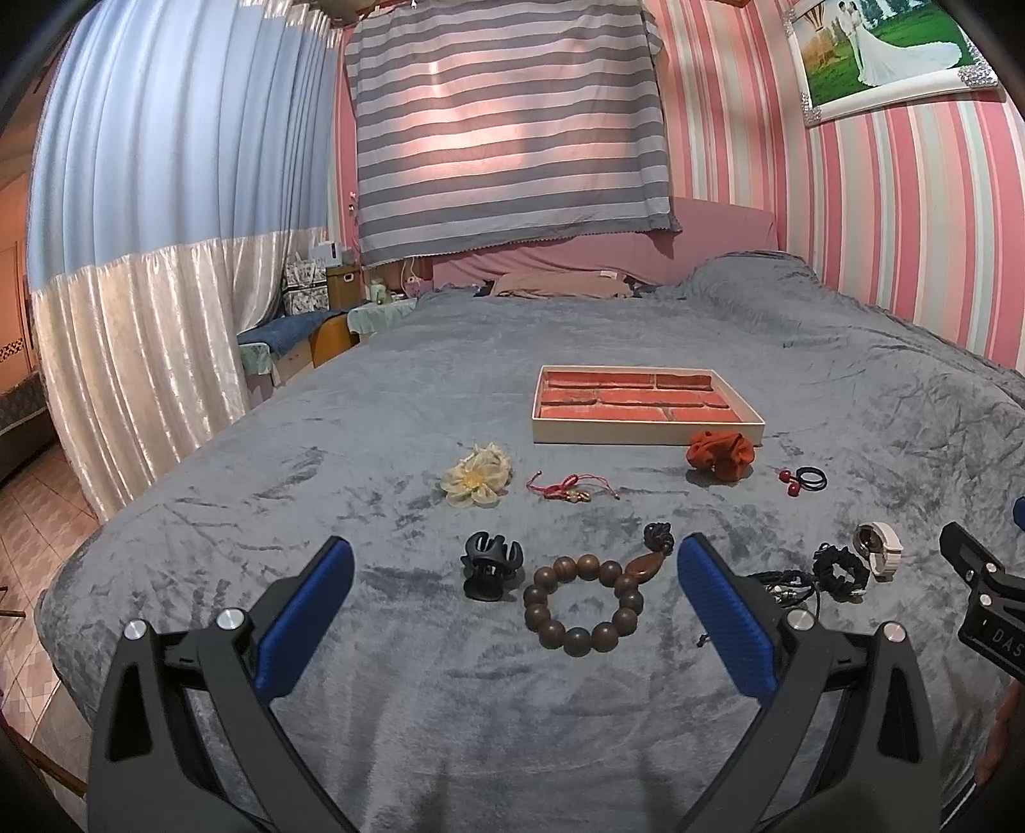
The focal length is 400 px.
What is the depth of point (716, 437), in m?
0.39
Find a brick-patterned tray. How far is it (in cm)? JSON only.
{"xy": [647, 433], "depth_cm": 49.9}
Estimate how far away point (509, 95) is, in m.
1.59
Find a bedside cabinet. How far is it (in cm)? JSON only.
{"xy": [321, 334], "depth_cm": 193.1}
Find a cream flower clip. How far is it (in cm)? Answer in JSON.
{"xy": [478, 475], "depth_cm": 42.3}
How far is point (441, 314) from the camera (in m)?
1.43
